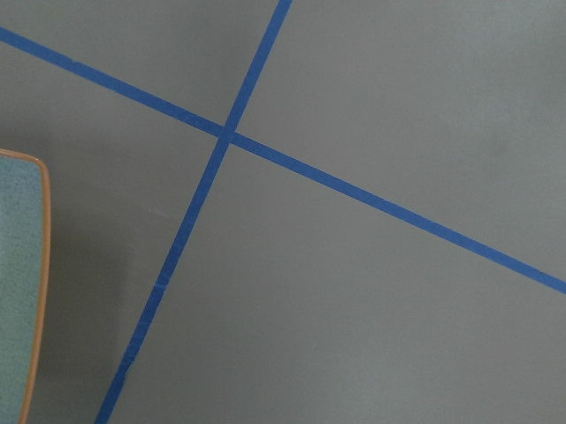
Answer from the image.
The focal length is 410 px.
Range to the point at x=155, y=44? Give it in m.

Around 0.329 metres.

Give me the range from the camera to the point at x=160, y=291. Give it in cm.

Around 33.9 centimetres.

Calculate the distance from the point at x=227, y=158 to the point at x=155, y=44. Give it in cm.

My estimate is 10.7 centimetres.

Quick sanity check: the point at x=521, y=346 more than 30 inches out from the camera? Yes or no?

No

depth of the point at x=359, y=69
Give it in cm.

It's about 34.5 centimetres away.

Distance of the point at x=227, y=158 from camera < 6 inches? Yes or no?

No

